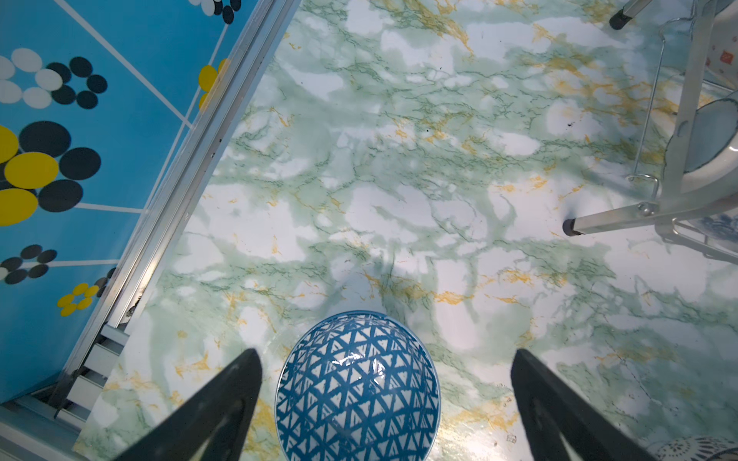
Query: In 3D, how far are the fingertips from the blue bowl located at (358,394)?
Result: 164 millimetres
